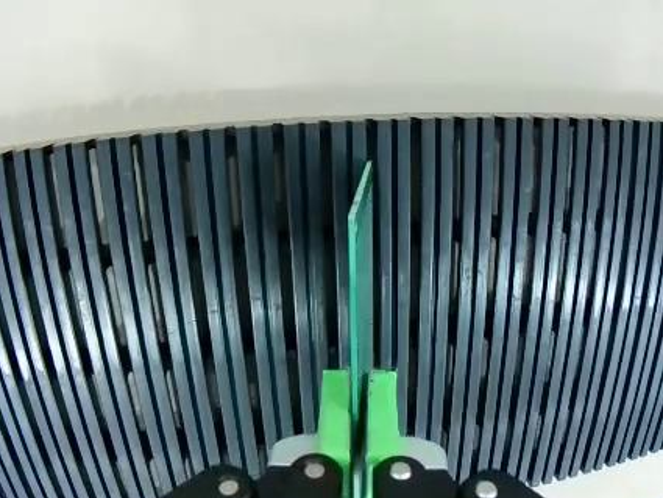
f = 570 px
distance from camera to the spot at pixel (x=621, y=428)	9.8 inches
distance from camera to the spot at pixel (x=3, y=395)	7.7 inches
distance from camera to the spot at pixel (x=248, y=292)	7.9 inches
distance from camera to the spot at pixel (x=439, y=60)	8.1 inches
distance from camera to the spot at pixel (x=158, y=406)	8.3 inches
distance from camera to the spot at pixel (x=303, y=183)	7.5 inches
